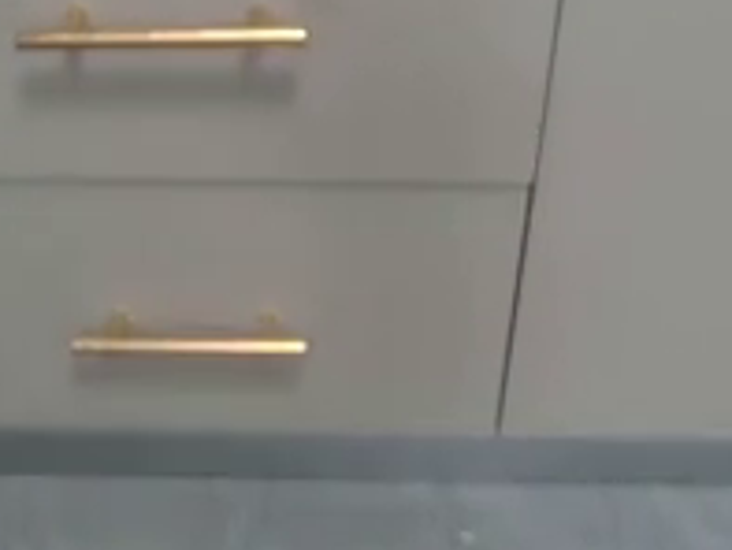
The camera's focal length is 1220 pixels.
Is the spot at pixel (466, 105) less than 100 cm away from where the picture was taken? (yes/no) yes
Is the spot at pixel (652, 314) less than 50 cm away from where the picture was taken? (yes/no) no
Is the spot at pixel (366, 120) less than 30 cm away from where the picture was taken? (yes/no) no
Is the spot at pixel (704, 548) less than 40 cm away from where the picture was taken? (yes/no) no
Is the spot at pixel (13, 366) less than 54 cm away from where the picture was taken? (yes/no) no
